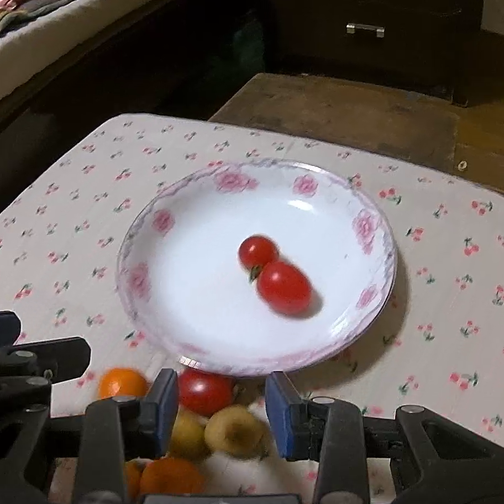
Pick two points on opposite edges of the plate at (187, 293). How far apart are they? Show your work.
Actual span ~ 18.2 cm
Edges: (117, 283), (396, 252)
Span in pixels = sqrt((396 - 117)**2 + (283 - 252)**2) = 281 px
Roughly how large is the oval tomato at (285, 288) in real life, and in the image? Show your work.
Actual span ~ 3.7 cm
Edges: (264, 267), (306, 309)
Span in pixels = sqrt((306 - 264)**2 + (309 - 267)**2) = 59 px
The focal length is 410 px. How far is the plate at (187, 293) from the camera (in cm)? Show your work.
Distance from the camera = focal length * actual span / span in pixels = 410 * 18.2 / 281 = 26.6 cm
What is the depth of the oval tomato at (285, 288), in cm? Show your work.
Distance from the camera = focal length * actual span / span in pixels = 410 * 3.7 / 59 = 25.7 cm
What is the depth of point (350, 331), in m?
0.224
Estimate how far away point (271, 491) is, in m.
0.206
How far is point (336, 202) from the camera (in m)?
0.299
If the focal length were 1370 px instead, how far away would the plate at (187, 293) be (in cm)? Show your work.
Distance from the camera = focal length * actual span / span in pixels = 1370 * 18.2 / 281 = 88.7 cm
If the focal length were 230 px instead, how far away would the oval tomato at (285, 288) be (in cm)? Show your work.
Distance from the camera = focal length * actual span / span in pixels = 230 * 3.7 / 59 = 14.4 cm
